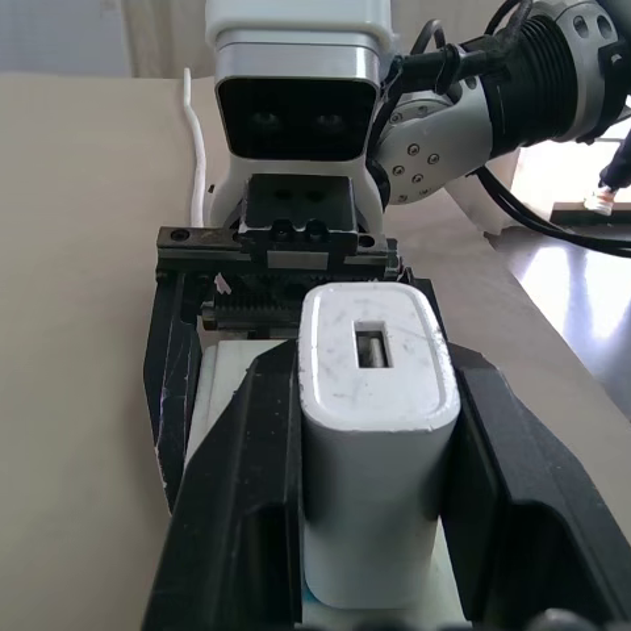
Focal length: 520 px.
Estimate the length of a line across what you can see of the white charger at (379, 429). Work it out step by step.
Physical size ≈ 5.6 cm
Opposite edges: (375, 283), (385, 608)
Size in pixels = √((385 - 375)² + (608 - 283)²) = 325 px
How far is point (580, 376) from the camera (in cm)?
20.0
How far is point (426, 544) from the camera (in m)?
0.08
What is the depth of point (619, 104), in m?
0.23
